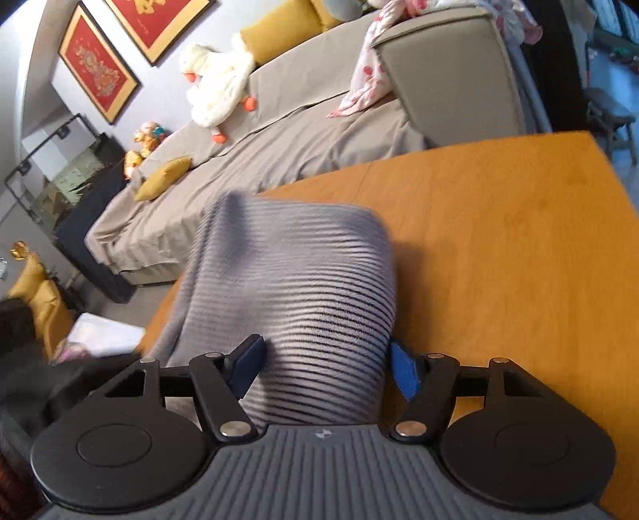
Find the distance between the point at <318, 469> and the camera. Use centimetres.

4.5

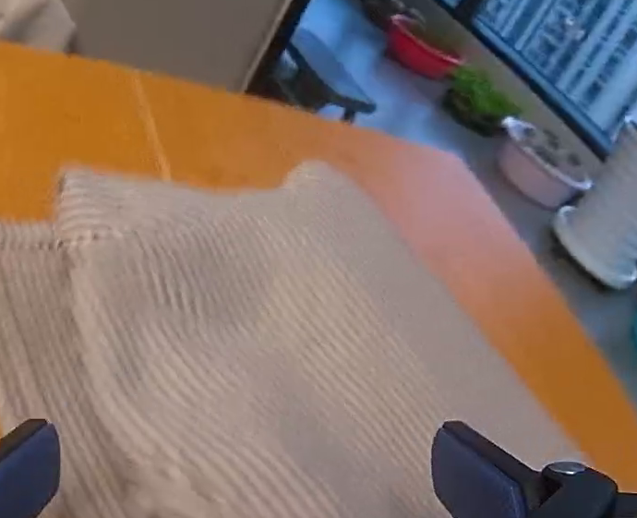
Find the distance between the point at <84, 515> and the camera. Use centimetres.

15.8

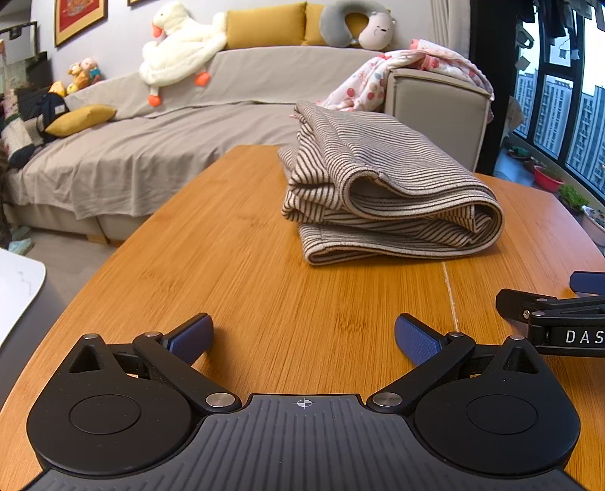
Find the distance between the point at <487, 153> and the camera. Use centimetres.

100.5

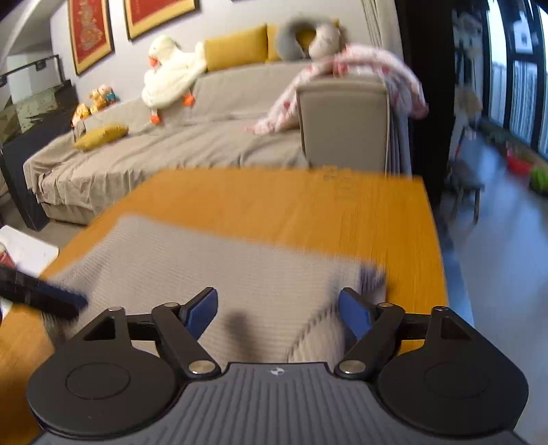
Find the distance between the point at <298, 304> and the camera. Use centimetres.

17.1

